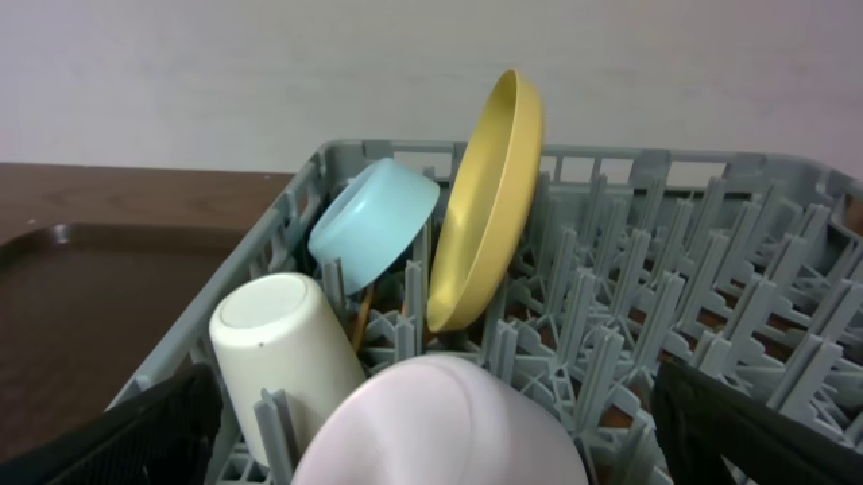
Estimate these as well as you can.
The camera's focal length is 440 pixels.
Prompt: How far left/right must the TCP travel to sit in line with the grey rack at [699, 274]? Roughly is fine. Write numbers in words.
Response: two hundred six millimetres to the right

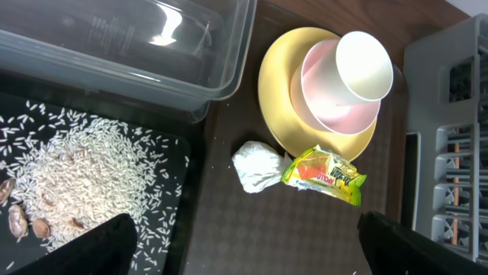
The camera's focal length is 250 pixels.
Prompt: How far left/right must the TCP travel to sit in line with the snack wrapper at [321, 172]? Roughly is fine. Write numbers in words.
Response: eighty-nine millimetres to the right

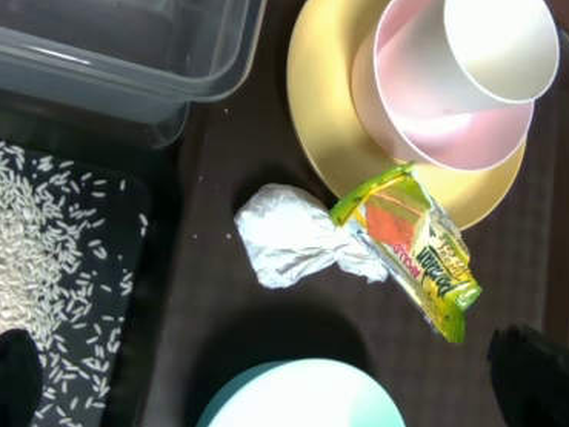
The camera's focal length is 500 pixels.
Prompt: How far left/right must the TCP travel to sit in line with the snack wrapper at [389, 212]? Roughly is fine. Write numbers in words.
Response: seventy-one millimetres to the right

